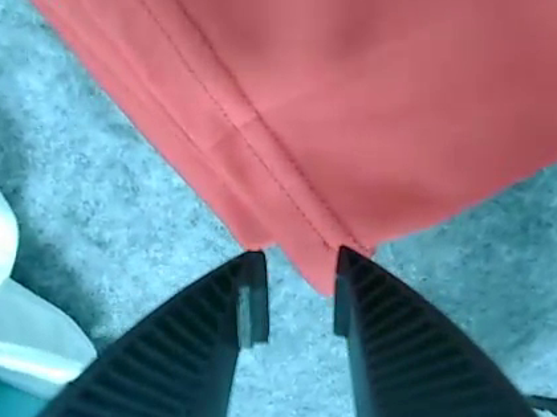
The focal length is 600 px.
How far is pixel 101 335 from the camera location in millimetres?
206

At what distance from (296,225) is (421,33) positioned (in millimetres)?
69

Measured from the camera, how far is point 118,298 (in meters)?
0.197

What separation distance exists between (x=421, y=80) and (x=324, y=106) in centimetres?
2.7

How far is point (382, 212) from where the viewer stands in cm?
18.5

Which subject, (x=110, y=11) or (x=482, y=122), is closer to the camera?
(x=110, y=11)

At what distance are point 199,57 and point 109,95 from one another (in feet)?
0.085

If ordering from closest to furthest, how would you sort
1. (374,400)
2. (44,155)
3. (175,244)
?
(374,400) < (44,155) < (175,244)

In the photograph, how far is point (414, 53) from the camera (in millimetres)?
155

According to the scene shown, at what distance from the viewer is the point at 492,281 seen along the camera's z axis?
0.680ft

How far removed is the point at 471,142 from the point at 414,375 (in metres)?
0.098

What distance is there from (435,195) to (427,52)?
4.8 centimetres

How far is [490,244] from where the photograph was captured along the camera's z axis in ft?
0.646

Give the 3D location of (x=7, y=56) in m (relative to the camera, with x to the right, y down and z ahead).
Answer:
(-0.066, -0.037, 0.148)

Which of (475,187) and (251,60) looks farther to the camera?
(475,187)

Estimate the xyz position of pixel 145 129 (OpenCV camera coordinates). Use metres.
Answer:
(-0.036, -0.022, 0.162)

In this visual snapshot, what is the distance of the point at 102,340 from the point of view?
0.207m

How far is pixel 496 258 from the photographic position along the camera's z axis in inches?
7.92

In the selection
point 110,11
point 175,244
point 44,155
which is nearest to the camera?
point 110,11

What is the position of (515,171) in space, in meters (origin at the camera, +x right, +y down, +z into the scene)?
(0.072, -0.011, 0.180)

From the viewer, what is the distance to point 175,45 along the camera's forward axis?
5.86 inches

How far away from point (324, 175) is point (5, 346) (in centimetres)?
9.6

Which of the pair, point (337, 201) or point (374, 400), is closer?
point (374, 400)
